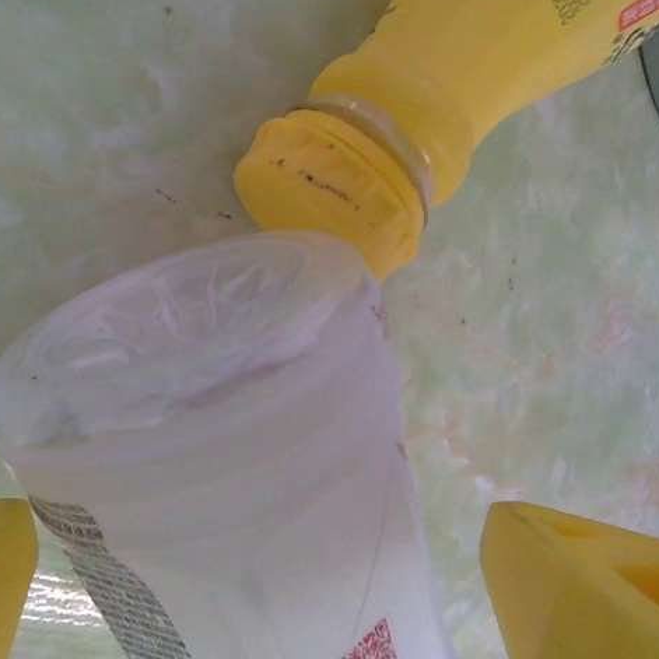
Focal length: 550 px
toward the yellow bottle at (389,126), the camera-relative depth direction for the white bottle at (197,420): farther
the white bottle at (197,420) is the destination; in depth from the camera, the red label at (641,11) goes closer
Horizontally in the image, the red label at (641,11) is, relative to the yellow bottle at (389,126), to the right.
